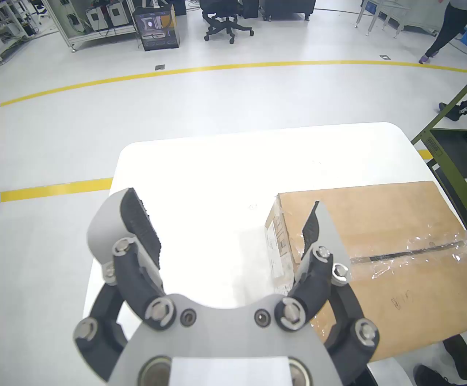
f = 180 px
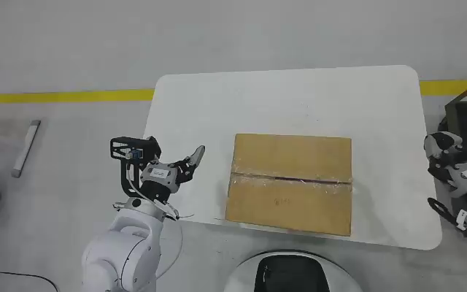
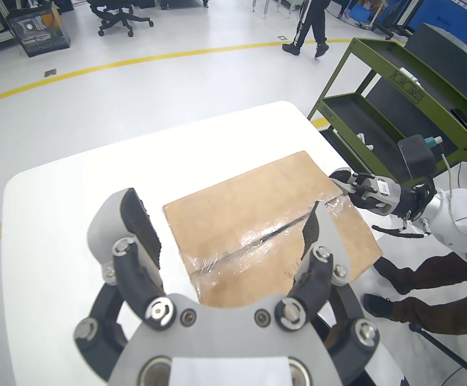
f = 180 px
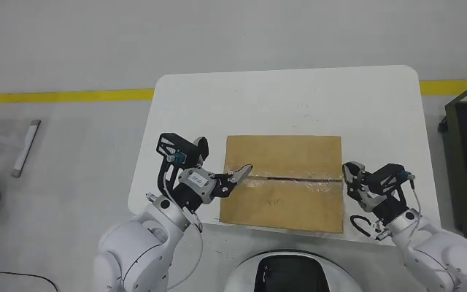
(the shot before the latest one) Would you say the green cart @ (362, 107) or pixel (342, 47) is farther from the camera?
pixel (342, 47)

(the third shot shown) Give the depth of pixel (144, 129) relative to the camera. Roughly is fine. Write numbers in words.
one hundred thirty-three centimetres

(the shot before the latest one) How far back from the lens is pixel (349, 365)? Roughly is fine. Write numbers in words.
five centimetres

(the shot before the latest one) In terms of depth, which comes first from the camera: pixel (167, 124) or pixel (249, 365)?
pixel (249, 365)

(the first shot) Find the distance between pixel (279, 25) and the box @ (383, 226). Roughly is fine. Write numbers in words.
three hundred fifty-one centimetres

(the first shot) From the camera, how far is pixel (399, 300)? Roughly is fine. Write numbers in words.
twenty-two centimetres

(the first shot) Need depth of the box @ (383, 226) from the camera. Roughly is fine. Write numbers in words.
twenty-seven centimetres

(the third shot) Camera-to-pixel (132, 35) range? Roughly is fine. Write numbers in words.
one hundred ninety-four centimetres

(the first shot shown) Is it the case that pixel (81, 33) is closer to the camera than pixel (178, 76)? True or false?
false

